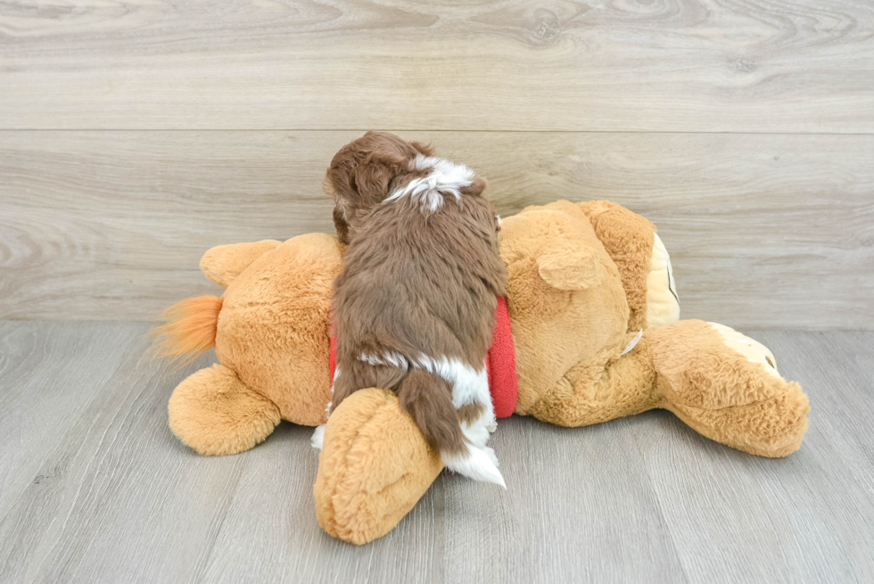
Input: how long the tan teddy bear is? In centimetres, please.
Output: It measures roughly 44.8 cm.
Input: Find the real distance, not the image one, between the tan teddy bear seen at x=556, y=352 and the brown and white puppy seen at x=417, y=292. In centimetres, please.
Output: Close to 12.6 cm.
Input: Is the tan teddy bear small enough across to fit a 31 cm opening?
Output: yes
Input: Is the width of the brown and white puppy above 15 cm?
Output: no
